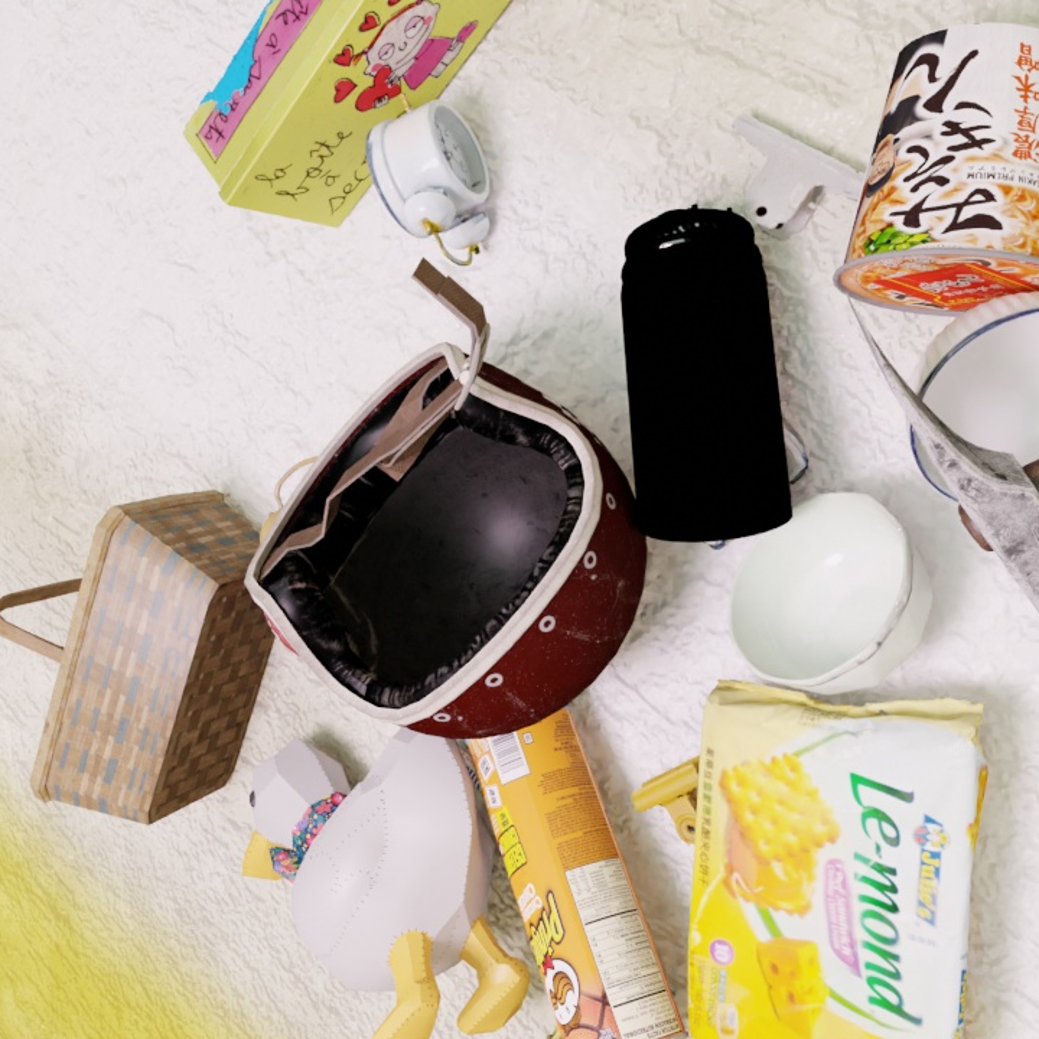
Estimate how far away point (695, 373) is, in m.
0.728
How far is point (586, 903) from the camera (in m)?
0.885
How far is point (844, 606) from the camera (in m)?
0.715
